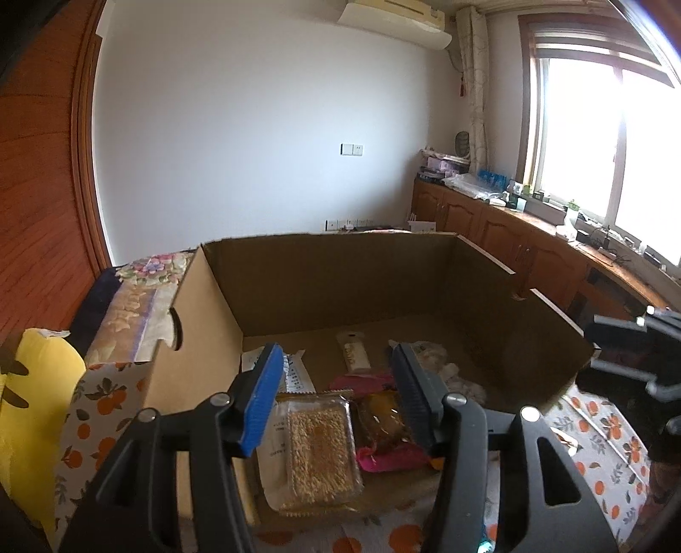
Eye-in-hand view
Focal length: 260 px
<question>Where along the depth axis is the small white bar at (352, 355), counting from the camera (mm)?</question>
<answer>About 273 millimetres.</answer>
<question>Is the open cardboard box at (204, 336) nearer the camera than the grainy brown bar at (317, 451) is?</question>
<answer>No</answer>
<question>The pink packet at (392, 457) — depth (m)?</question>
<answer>It's about 0.16 metres away.</answer>
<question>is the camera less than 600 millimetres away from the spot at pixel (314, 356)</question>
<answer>Yes</answer>
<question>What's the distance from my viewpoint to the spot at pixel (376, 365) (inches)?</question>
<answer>Close to 11 inches.</answer>
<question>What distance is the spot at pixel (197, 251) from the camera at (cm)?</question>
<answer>22 centimetres.</answer>
